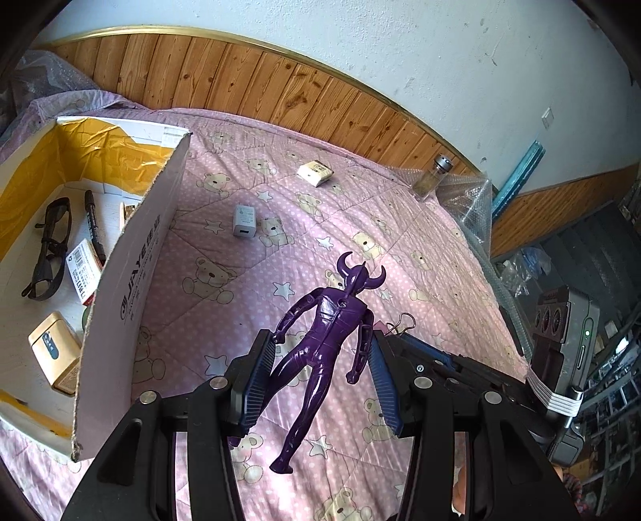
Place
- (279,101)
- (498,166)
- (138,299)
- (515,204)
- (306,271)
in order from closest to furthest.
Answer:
(138,299), (306,271), (279,101), (498,166), (515,204)

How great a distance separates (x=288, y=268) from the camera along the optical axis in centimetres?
33.0

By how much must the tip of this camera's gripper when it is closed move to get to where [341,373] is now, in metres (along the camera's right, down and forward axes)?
(0.024, 0.084, 0.141)

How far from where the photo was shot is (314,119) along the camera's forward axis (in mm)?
585

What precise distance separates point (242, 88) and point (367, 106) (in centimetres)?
34.2

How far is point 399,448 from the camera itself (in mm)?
235

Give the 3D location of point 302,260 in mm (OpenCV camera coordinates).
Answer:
(-25, -16, 352)

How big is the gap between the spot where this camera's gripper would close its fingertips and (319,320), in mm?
19

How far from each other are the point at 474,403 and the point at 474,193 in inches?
42.65

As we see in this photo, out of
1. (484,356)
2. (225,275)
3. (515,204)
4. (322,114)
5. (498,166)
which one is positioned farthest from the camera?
(515,204)

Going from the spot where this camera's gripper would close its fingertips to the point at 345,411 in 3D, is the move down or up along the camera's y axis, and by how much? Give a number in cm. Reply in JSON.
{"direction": "down", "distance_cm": 12.1}

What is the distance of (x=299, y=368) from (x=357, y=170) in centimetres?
66.7

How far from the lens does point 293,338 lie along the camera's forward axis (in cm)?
27.0

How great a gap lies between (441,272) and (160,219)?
56.1 centimetres

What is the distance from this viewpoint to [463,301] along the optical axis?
1.692 feet

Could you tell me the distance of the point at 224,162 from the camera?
0.412m

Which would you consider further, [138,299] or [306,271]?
[306,271]

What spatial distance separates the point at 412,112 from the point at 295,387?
775mm

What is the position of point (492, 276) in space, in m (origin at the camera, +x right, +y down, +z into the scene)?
(0.627, 0.018, 0.743)

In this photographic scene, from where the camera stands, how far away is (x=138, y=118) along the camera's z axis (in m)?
0.366

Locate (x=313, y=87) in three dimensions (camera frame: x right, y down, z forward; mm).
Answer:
(-17, -473, 506)

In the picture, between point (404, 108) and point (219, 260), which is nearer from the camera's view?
point (219, 260)

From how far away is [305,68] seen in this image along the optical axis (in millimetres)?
456

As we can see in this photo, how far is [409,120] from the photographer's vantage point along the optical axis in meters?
0.621

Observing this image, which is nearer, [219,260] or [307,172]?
[219,260]

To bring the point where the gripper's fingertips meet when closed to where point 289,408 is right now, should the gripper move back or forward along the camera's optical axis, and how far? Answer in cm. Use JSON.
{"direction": "forward", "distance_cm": 8.8}

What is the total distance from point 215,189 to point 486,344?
0.644 meters
